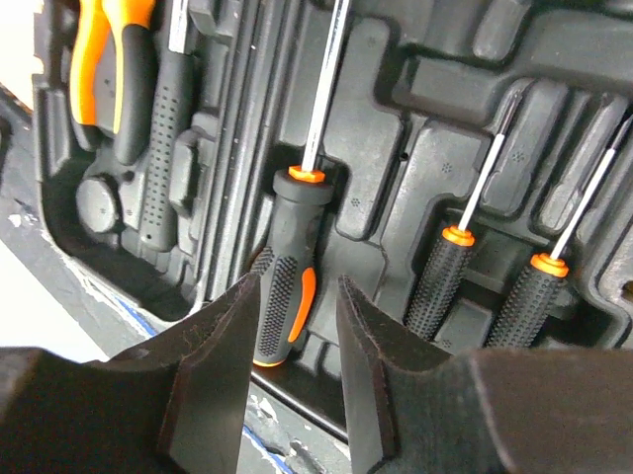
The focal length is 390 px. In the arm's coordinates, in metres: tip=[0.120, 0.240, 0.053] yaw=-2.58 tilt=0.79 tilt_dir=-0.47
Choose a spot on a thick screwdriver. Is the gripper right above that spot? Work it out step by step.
Thick screwdriver: at (174, 88)
Spot straight below the gripper: (319, 271)
Error right in the picture ≈ -0.078 m
Error up in the picture ≈ 0.081 m
Picture right, in the arm's axes = (cos(yaw), sin(yaw)) = (cos(-2.58), sin(-2.58)) = (-0.846, -0.533)
Picture up, in the arm's axes = (-sin(yaw), cos(yaw)) = (0.533, -0.846)
Move = error right × picture right + error up × picture up = -0.078 × (-0.846, -0.533) + 0.081 × (0.533, -0.846) = (0.109, -0.027) m
Target = tip + move = (0.120, 0.240) + (0.109, -0.027) = (0.229, 0.213) m
Length of the move = √(0.109² + (-0.027)²) = 0.112 m
Lined up (within 0.02 m)? 0.112 ≥ 0.02, so no
